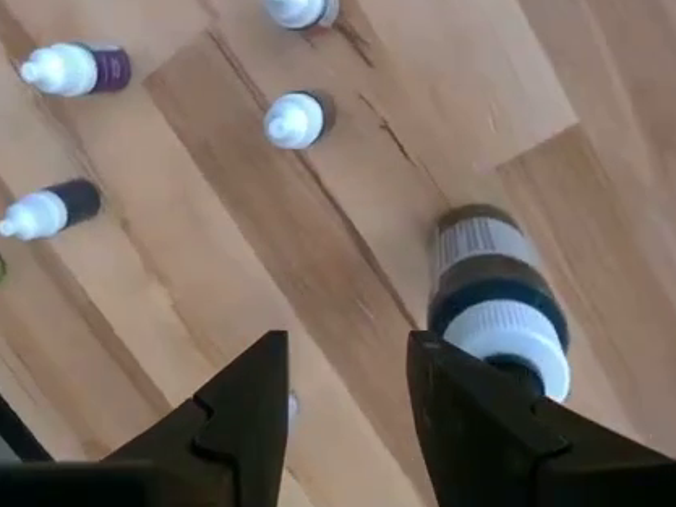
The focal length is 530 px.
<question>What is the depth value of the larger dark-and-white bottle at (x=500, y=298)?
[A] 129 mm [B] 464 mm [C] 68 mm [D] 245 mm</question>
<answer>A</answer>
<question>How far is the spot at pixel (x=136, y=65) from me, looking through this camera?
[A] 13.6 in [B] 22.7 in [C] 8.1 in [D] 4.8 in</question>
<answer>C</answer>
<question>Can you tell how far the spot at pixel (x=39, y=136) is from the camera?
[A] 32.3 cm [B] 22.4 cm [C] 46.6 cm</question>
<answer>B</answer>
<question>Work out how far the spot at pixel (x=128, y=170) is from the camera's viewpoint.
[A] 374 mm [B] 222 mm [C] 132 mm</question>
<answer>B</answer>
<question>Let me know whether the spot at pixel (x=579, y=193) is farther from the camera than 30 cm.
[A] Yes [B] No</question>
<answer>B</answer>
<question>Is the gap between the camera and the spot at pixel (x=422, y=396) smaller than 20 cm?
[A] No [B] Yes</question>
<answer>B</answer>
